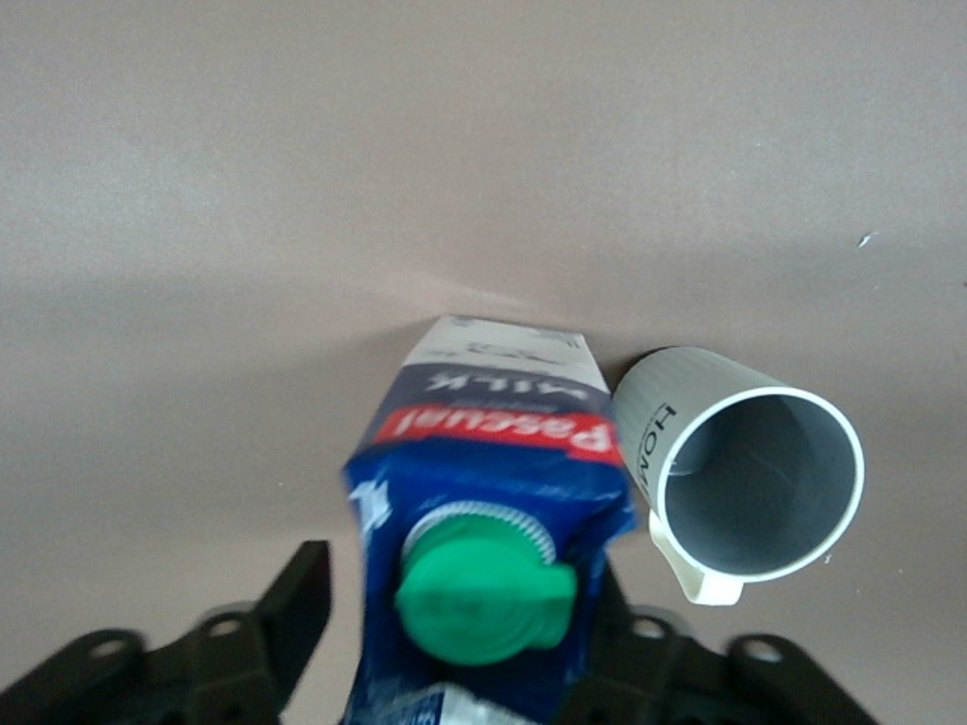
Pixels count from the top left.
how far the blue carton at (493, 438) from gripper fingers
Use millimetres.
53
In this picture, the cup at (756, 484) is left of the gripper or right?
right
How far ahead along the tool axis is the cup at (756, 484) from the TCP (millimetres)?
118
